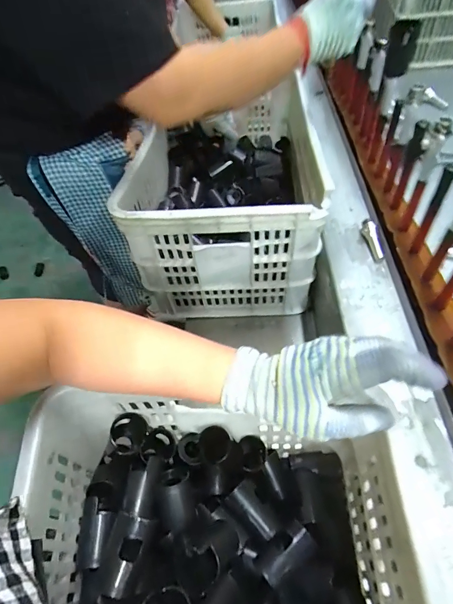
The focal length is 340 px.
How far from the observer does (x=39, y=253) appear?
177.4 centimetres

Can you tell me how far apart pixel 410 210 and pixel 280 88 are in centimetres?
51.4

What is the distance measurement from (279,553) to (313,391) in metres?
0.25

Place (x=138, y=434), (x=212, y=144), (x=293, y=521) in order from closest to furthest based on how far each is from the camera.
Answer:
1. (x=293, y=521)
2. (x=138, y=434)
3. (x=212, y=144)

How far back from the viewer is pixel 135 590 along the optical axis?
34.2 centimetres

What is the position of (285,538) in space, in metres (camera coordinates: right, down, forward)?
(0.068, 0.269, 0.391)

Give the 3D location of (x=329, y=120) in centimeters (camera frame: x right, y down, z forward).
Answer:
(27.3, -48.0, 90.8)

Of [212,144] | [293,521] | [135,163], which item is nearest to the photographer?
[293,521]

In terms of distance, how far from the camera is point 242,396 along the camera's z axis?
0.953 feet

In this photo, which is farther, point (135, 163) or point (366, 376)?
point (135, 163)

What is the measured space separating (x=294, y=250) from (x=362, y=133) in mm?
339

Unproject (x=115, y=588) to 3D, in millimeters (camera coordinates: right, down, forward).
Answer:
(-104, 268, 320)

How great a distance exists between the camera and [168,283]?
2.127 ft

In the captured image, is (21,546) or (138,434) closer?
(21,546)

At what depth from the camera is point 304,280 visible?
0.64 metres

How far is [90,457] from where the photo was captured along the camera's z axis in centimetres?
41.1

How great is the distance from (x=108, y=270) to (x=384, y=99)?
0.64 meters

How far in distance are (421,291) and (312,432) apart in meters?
0.33

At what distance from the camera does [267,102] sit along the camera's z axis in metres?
0.88

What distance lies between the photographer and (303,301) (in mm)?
693

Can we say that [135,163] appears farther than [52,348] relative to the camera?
Yes

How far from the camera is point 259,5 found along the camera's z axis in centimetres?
103.8

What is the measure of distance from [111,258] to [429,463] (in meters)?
0.67
